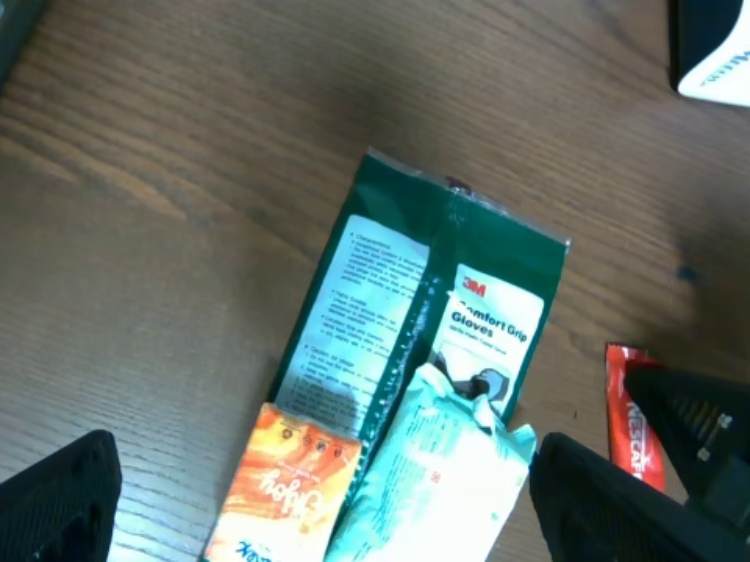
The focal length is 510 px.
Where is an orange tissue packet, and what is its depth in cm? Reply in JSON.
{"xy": [296, 470], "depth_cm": 23.4}
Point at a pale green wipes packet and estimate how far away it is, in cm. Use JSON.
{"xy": [446, 478], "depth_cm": 24.8}
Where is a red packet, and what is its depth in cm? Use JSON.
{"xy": [636, 450], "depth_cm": 30.9}
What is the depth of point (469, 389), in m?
0.283
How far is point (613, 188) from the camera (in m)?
0.333
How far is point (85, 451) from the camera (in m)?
0.088
